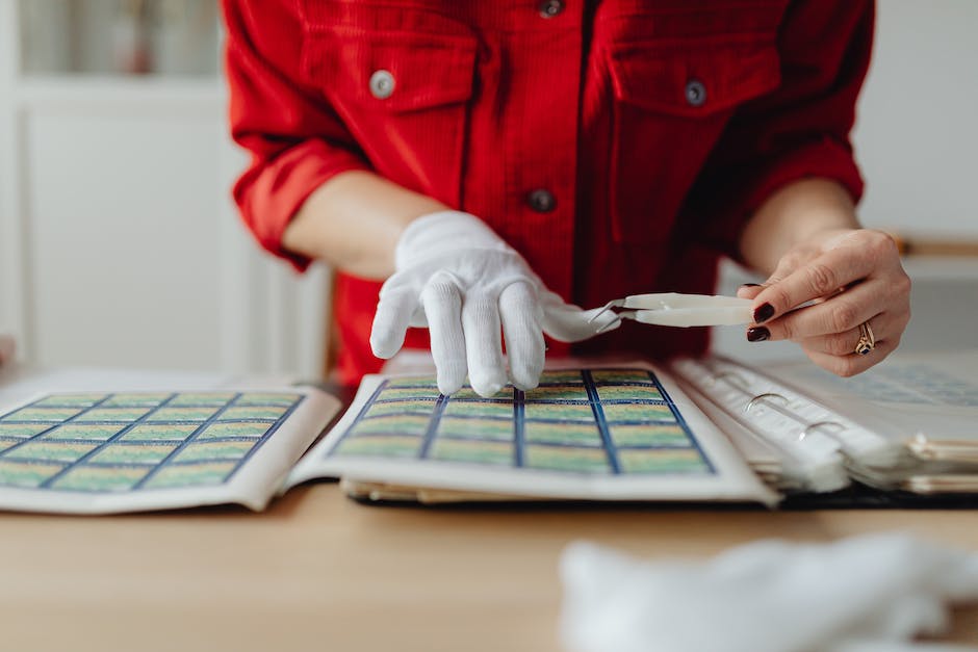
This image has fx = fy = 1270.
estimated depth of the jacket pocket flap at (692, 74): 41.0in
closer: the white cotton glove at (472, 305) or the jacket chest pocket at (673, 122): The white cotton glove
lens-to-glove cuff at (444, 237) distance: 36.0in
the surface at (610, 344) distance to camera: 44.6in
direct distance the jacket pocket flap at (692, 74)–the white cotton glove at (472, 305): 12.8in
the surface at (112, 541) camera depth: 27.5in
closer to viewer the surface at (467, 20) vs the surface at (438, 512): The surface at (438, 512)
